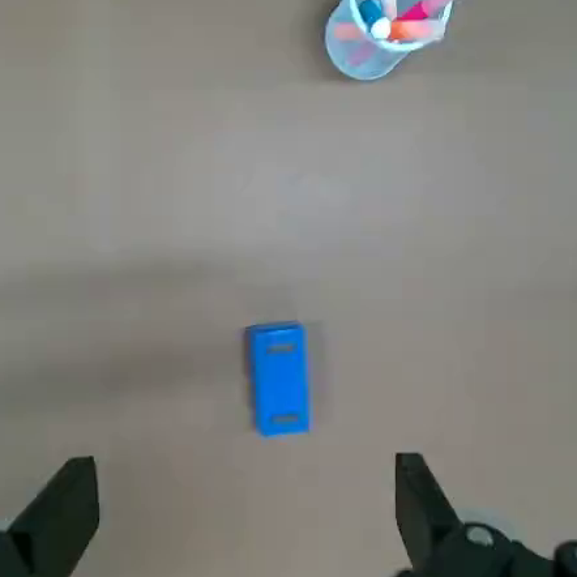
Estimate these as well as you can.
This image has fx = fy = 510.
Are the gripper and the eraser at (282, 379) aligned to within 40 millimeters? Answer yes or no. no
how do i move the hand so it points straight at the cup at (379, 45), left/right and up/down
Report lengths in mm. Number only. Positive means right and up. (+93, +222)
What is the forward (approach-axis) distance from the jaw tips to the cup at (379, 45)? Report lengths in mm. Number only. 300
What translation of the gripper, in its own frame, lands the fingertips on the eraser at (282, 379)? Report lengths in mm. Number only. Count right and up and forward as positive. (+11, -83, +338)
